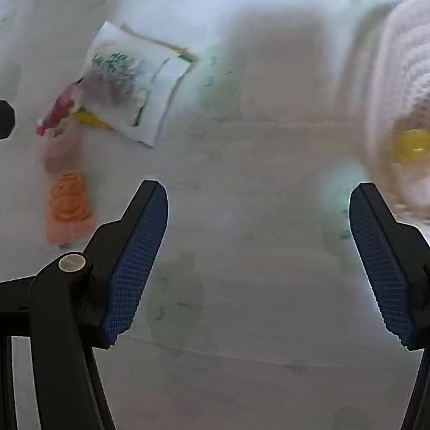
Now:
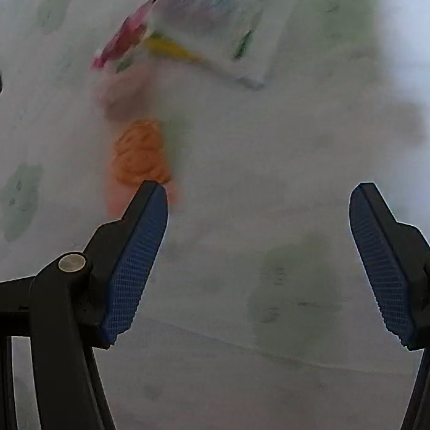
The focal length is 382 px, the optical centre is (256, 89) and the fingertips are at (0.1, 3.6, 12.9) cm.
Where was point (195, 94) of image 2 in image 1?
[108, 153]
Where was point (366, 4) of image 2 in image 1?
[236, 76]
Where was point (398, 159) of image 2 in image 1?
[250, 198]
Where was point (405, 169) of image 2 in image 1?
[255, 205]
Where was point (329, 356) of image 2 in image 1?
[202, 345]
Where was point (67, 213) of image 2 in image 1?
[18, 245]
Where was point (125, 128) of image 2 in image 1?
[57, 179]
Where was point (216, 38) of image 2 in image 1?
[121, 110]
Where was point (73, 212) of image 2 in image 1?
[22, 244]
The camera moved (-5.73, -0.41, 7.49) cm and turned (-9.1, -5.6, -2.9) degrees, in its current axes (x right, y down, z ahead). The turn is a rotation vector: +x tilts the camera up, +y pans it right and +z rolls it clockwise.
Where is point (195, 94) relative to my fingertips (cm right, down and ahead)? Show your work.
In image 1: (108, 153)
Lens distortion: too large to triangulate
Depth by eye ≈ 24.2 cm
Right of the camera = (x − centre x) × depth / focal length = (195 − 256) × 24.2 / 382 = -3.9 cm
Down from the camera = (y − centre y) × depth / focal length = (94 − 89) × 24.2 / 382 = 0.3 cm
From the fingertips = (right, down, depth) − fingertips = (-3.9, 0.3, 24.2) − (0.1, 3.6, 12.9) = (-4.0, -3.3, 11.3) cm
Is that point where the fingertips would close? no
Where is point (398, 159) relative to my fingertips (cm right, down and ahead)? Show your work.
In image 1: (250, 198)
Lens distortion: too large to triangulate
Depth by eye ≈ 19.2 cm
Right of the camera ≈ 7.6 cm
Down from the camera ≈ 3.8 cm
From the fingertips = (right, down, depth) − fingertips = (7.6, 3.8, 19.2) − (0.1, 3.6, 12.9) = (7.5, 0.2, 6.3) cm
Is that point where the fingertips would close? no
